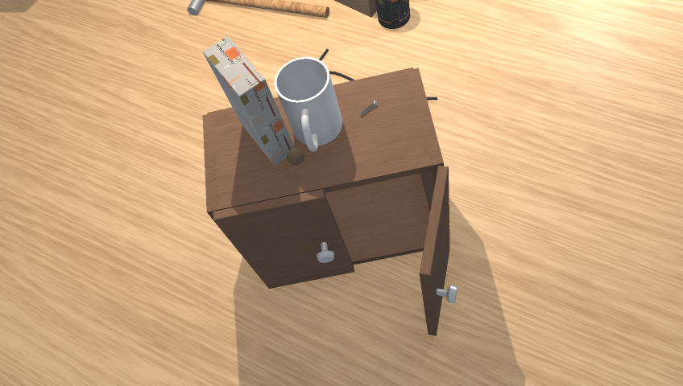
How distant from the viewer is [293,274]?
107.2 centimetres

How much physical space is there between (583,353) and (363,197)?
0.459 m

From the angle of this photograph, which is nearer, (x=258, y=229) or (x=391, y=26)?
(x=258, y=229)

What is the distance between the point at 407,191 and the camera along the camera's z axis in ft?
3.759

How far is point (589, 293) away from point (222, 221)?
2.013 ft

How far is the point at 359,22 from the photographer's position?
1.379 metres

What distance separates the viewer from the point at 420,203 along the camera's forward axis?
1130 mm

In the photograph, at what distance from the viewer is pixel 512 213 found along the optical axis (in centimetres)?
110.9

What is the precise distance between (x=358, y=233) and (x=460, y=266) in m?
0.190

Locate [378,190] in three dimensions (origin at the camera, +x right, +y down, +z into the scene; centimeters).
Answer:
(6.9, -0.5, 115.7)

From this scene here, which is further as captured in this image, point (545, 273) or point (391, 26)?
point (391, 26)

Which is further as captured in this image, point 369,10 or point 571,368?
point 369,10

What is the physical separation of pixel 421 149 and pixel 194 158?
59.5cm

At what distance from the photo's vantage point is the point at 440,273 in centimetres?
93.2

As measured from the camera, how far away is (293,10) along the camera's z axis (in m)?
1.407

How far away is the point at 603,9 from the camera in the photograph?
1.287m

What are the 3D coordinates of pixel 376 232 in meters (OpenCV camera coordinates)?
(0.064, 0.071, 1.118)

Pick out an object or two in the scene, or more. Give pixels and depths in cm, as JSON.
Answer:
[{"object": "box", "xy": [250, 99], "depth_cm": 75.1}, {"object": "ball", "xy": [295, 156], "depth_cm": 85.6}, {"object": "mug", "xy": [314, 109], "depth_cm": 81.1}]
